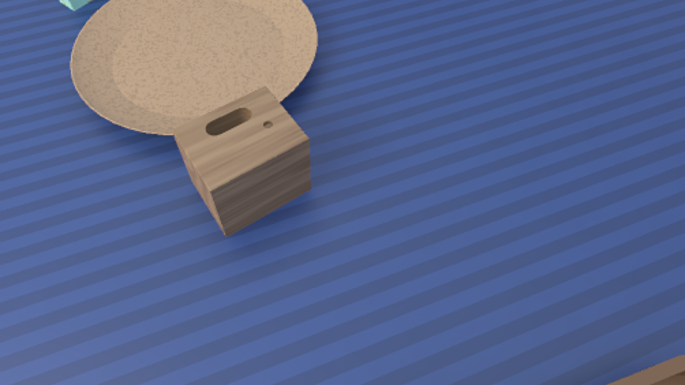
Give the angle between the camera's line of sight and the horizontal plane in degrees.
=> 59°
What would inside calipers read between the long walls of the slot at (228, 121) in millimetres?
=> 12 millimeters
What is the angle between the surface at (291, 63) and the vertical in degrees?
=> 67°
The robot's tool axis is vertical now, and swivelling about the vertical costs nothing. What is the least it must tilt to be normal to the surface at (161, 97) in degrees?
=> 0°
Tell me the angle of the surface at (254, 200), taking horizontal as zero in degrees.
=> 90°
